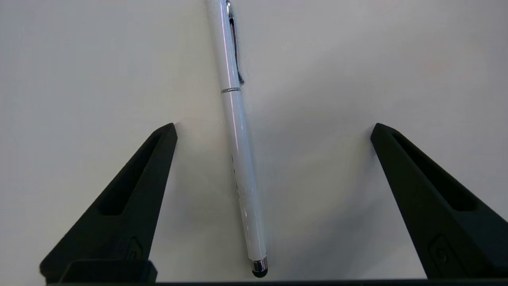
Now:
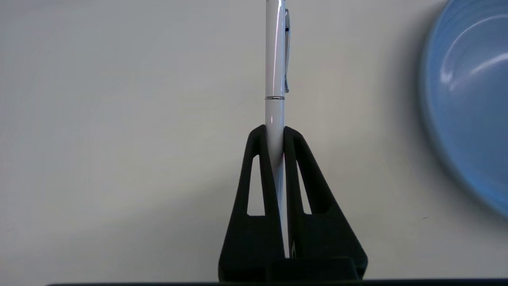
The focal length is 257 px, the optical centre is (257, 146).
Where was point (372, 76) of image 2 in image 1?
out of view
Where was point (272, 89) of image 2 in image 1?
moved
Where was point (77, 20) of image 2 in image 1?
out of view
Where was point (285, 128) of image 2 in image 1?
moved
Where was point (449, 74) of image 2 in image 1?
out of view
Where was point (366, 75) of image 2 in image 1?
out of view
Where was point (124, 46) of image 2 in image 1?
out of view
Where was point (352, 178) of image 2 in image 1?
out of view
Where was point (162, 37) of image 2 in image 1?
out of view
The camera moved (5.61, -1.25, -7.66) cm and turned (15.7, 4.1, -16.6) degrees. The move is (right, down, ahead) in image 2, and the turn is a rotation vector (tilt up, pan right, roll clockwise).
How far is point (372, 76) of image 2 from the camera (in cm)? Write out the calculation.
Same point in image 1: out of view, so can't triangulate
Depth by eye: about 19.8 cm
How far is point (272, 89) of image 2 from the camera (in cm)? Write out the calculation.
Same point in image 1: it moved, so can't triangulate
Depth by eye: about 12.0 cm
